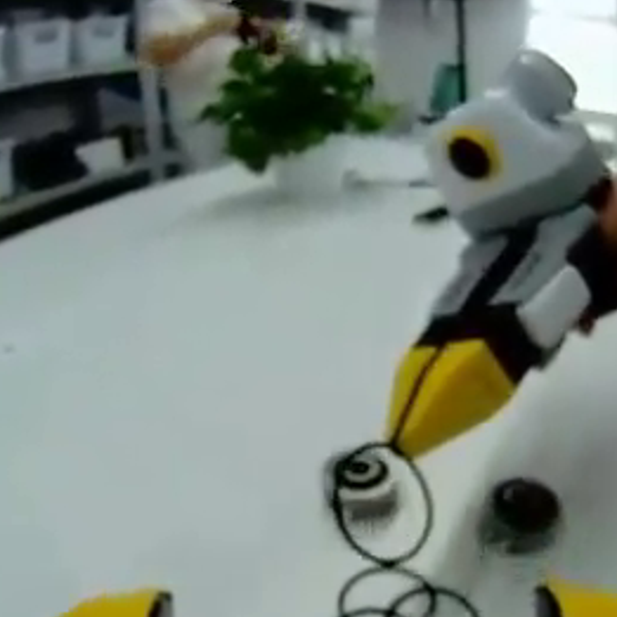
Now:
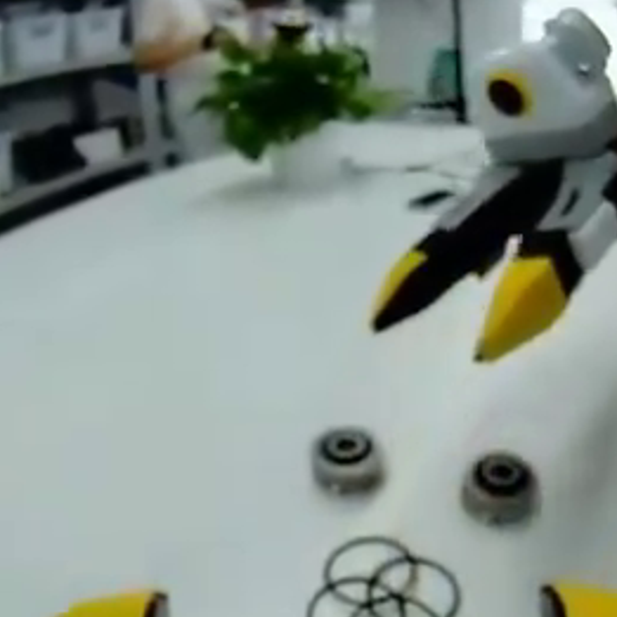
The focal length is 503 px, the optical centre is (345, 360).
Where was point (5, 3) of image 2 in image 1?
[10, 8]
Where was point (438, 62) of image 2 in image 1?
[442, 77]
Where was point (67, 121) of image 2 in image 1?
[68, 129]
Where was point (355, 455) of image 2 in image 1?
[369, 479]
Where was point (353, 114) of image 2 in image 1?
[357, 127]
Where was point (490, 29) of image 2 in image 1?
[494, 45]
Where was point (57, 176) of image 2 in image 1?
[59, 183]
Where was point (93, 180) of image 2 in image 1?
[94, 189]
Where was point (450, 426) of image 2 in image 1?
[465, 449]
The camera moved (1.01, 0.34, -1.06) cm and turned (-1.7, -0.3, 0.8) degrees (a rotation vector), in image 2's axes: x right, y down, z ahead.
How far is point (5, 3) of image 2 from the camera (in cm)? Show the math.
Same point in image 1: (10, 8)
Lens distortion: too large to triangulate
Depth by eye ≈ 165.6 cm
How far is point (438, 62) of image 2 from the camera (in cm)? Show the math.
Same point in image 1: (442, 77)
Lens distortion: too large to triangulate
Depth by eye ≈ 188.9 cm
